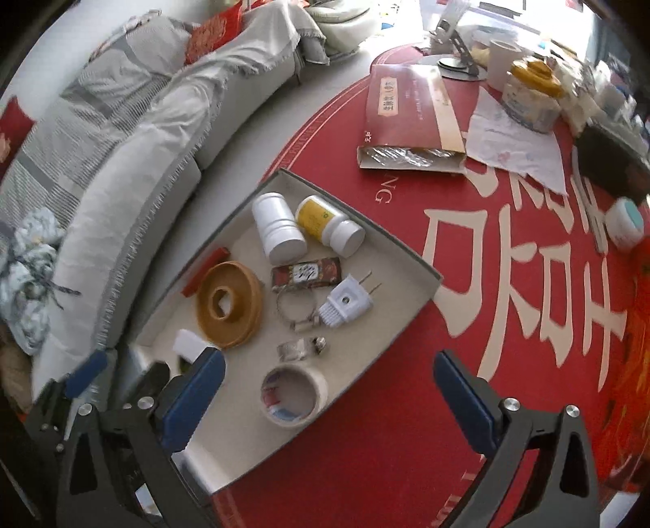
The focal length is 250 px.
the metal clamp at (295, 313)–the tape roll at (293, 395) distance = 74 millimetres
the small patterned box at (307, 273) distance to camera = 224 millimetres
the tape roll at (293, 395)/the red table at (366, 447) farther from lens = The tape roll
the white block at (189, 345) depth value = 195 millimetres
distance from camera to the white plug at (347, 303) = 200 millimetres
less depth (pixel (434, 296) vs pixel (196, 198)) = Pixel (434, 296)
